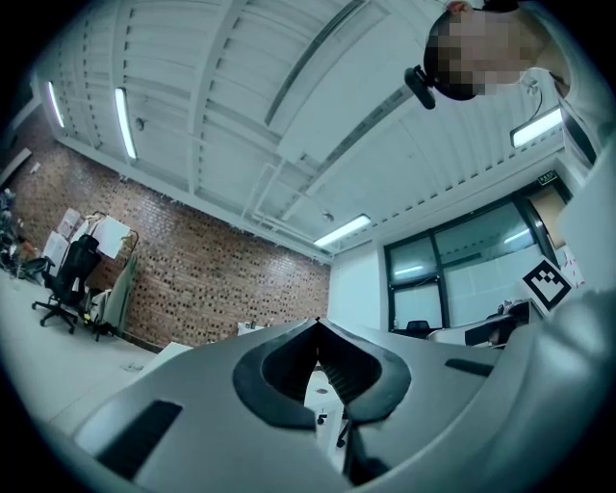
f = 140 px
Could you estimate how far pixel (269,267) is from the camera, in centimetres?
276.6 centimetres
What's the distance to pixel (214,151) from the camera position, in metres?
1.702 metres
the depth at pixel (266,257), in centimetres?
278.2 centimetres
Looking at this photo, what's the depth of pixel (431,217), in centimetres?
203.2 centimetres
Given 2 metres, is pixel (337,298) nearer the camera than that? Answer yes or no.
no
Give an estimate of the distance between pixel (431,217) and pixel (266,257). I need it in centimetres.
308.7 centimetres
